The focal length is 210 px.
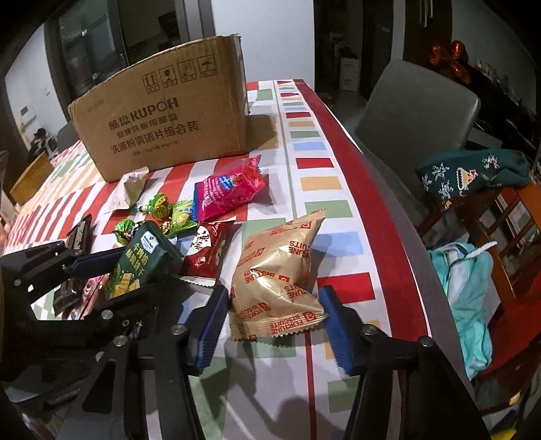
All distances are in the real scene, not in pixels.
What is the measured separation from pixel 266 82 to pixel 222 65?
44.7cm

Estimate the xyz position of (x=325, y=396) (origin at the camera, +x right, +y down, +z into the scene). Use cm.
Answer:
(3.1, 9.9, 9.5)

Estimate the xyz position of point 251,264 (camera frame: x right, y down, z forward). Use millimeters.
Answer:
(-12, 17, 111)

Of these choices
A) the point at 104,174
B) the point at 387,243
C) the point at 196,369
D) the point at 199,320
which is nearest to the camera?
the point at 196,369

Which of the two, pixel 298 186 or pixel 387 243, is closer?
pixel 387 243

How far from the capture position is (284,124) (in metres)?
0.292

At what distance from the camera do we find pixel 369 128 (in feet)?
2.015

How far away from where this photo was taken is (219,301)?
0.331 feet

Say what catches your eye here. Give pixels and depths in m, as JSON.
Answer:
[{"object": "grey chair", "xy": [416, 108], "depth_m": 0.402}, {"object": "tan fortune biscuit packet", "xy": [281, 271], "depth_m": 0.105}]

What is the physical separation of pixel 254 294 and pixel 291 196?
4.53 inches

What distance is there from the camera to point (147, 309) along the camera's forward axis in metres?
0.110

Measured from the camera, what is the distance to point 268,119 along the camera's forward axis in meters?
0.307

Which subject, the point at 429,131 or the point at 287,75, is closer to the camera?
the point at 429,131

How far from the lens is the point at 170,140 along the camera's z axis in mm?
210

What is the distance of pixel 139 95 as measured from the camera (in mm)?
153

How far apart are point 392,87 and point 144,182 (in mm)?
701

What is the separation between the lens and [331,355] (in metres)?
0.111

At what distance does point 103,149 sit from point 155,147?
0.283 feet
